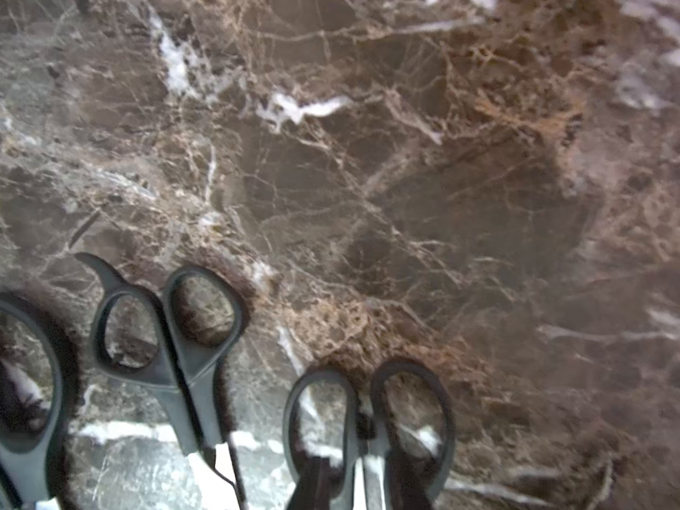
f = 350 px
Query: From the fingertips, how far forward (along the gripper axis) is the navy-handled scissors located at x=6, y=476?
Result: roughly 2.1cm
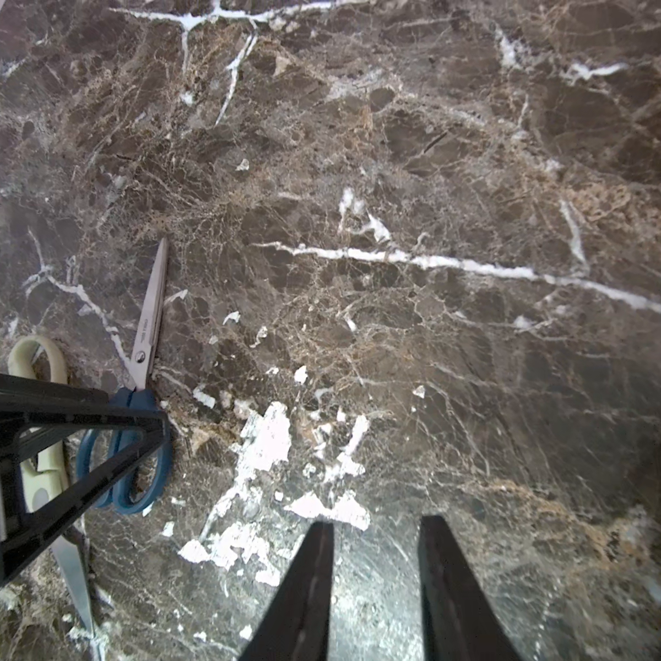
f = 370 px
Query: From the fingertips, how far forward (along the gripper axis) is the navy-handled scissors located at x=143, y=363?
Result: roughly 15.5cm
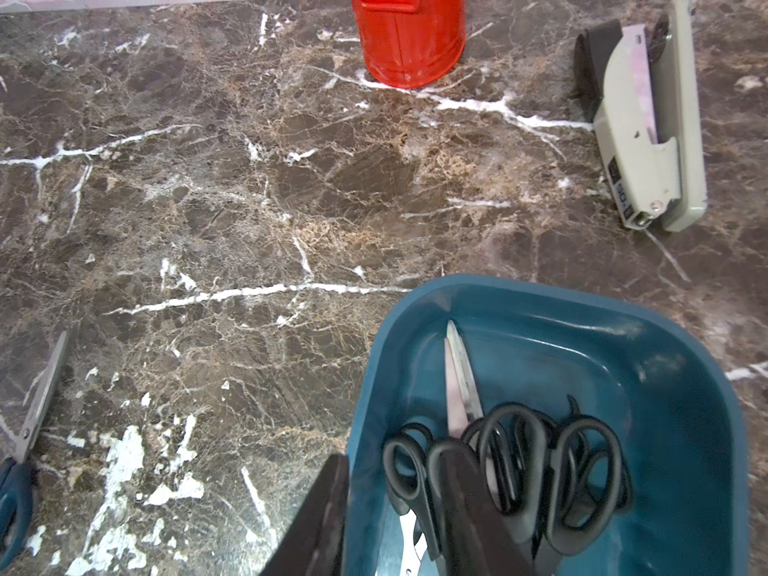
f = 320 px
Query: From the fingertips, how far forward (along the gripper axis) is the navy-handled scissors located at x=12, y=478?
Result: roughly 9.8cm
